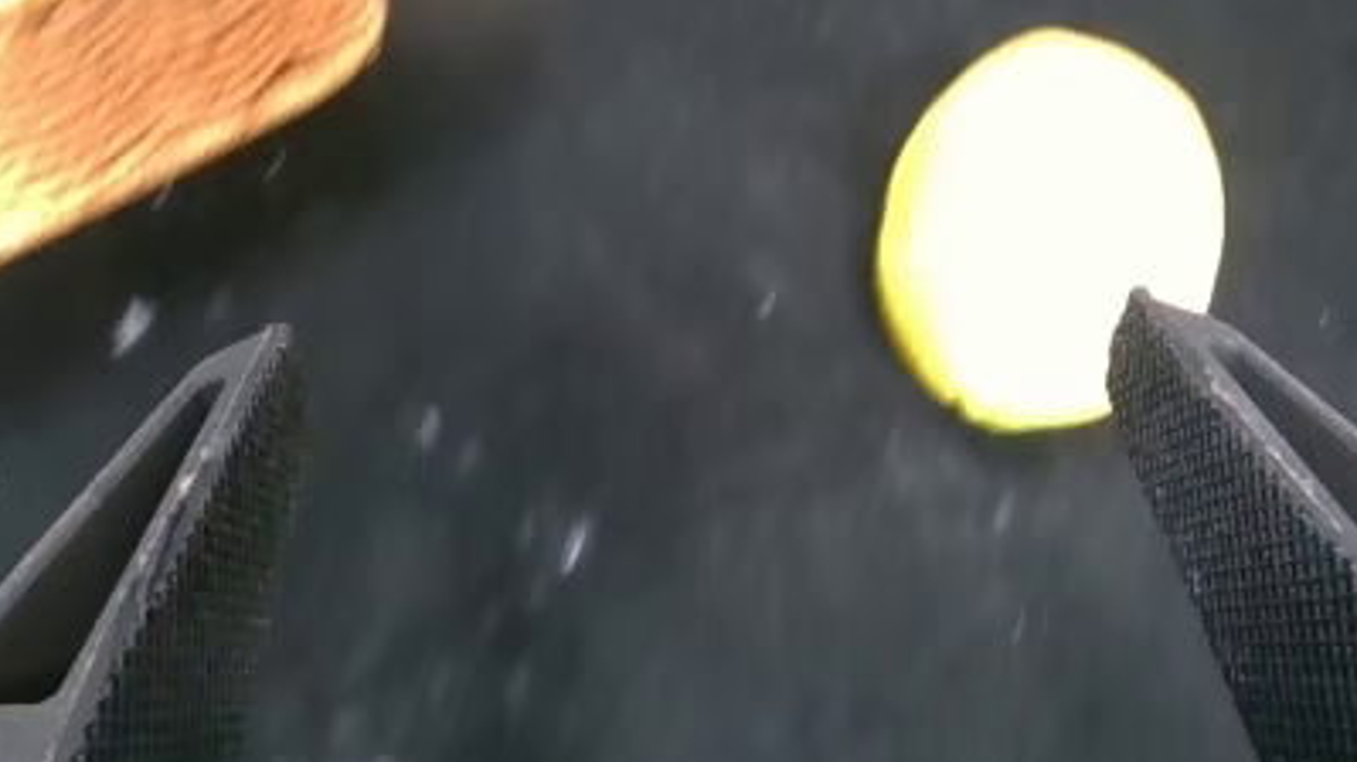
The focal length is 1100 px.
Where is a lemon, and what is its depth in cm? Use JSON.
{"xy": [1052, 226], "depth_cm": 20.1}
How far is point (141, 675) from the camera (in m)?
0.08
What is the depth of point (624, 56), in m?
0.25
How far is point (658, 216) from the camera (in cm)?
23.6
